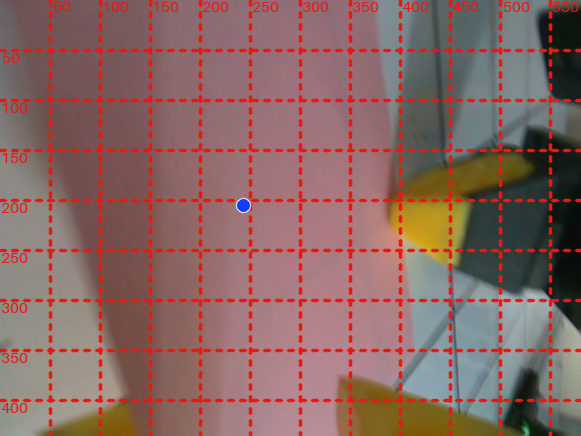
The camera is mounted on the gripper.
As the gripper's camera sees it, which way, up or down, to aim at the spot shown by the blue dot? Up
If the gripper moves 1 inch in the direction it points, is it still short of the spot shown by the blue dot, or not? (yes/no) Yes
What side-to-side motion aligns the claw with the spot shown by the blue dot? Left: 0.4 inches
